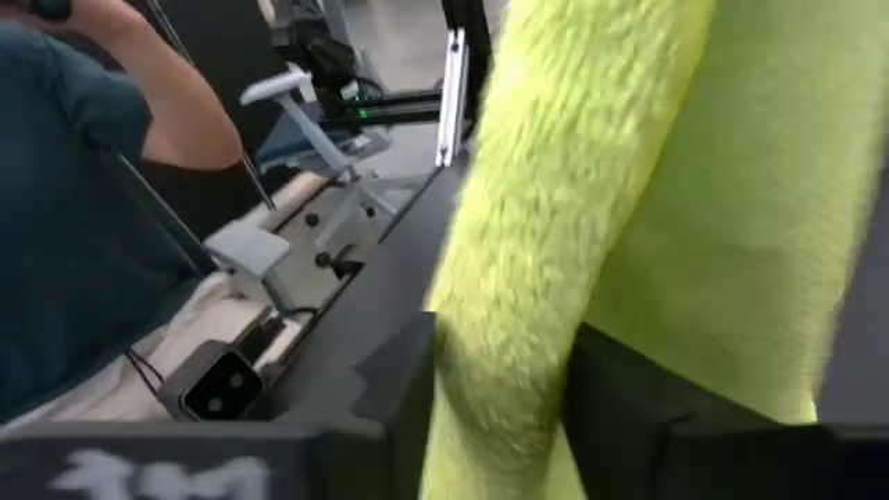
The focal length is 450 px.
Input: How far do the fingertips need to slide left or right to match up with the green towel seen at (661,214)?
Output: It comes to 3.6 cm right.
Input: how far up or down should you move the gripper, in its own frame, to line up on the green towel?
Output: About 2.9 cm up.
